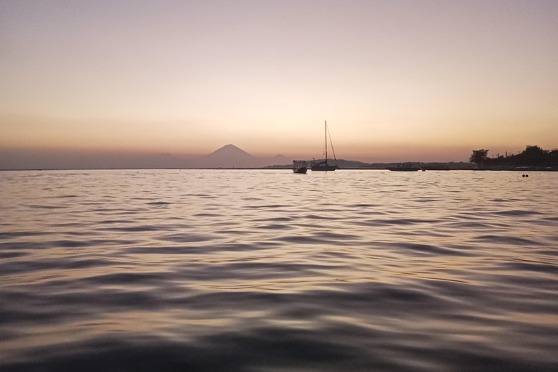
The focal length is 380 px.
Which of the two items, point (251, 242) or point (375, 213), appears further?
point (375, 213)

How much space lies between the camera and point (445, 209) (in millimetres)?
18688

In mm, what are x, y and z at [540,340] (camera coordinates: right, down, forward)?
(2599, 1536, 3732)

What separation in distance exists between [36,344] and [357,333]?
10.4 feet

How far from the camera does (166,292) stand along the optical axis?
545cm

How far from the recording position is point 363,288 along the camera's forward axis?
18.4ft

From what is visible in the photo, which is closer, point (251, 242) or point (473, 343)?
point (473, 343)

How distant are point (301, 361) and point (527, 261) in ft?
21.3

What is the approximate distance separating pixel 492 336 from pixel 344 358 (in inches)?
67.3

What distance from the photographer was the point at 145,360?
3.29 m

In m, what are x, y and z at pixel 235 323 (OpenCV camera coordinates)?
(-0.49, 1.54, 4.19)

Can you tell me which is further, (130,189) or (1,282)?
(130,189)

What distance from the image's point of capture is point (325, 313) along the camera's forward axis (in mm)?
4543

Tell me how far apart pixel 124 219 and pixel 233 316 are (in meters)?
11.7

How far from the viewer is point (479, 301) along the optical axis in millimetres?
5059

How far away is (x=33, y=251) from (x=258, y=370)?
7776 millimetres

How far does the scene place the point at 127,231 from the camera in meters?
11.8

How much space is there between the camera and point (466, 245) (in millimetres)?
9297

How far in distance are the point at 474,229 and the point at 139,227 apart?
11.0 meters

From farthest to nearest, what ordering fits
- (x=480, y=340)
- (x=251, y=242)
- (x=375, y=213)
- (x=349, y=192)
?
(x=349, y=192) → (x=375, y=213) → (x=251, y=242) → (x=480, y=340)

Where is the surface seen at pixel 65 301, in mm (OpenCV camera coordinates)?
(-2873, 1552, 5055)

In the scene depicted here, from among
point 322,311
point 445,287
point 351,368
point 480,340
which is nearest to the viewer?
point 351,368

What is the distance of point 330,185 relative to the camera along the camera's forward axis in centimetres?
4916
